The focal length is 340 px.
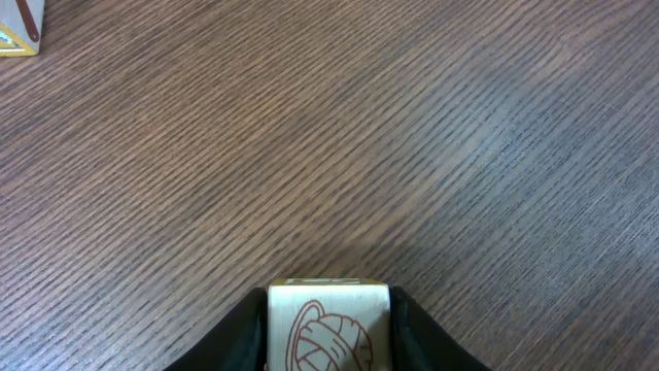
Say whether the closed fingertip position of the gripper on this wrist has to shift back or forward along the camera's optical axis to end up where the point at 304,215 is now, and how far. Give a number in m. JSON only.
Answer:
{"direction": "forward", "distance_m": 0.018}

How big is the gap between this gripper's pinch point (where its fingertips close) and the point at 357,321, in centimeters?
2.0

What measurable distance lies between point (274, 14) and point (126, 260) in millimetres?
103

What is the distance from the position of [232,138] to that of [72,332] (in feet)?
0.25

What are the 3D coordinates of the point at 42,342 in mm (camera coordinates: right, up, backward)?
(-85, -46, -98)

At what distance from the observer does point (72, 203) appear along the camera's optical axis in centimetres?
10.7

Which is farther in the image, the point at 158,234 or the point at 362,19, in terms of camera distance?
the point at 362,19

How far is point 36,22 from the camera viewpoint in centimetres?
11.6

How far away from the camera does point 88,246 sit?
0.10m

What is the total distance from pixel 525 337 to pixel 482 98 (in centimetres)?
8.7

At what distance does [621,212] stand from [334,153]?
0.11 meters

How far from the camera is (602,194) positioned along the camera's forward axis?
0.12 meters

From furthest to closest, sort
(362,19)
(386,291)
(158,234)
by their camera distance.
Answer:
(362,19), (158,234), (386,291)

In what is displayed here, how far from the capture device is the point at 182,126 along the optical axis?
0.381ft

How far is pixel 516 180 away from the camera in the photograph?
0.12 m

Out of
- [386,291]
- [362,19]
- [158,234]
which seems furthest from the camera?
[362,19]

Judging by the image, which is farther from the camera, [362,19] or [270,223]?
[362,19]

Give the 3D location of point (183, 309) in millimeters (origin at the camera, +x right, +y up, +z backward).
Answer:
(-46, -38, -103)

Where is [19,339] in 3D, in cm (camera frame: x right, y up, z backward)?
(-9.2, -4.5, -9.8)

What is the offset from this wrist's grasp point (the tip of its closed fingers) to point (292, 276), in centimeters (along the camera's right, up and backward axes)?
(-1.1, 0.5, -1.3)

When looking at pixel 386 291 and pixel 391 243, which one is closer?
pixel 386 291

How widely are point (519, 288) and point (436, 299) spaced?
0.03 m

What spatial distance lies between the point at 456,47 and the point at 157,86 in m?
0.12

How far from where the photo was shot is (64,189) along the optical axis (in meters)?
0.11

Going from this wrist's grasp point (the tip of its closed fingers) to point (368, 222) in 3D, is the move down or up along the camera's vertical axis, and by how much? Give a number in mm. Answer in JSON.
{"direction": "up", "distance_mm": 22}

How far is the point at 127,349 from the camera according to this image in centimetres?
9.9

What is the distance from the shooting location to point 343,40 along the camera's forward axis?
0.424 feet
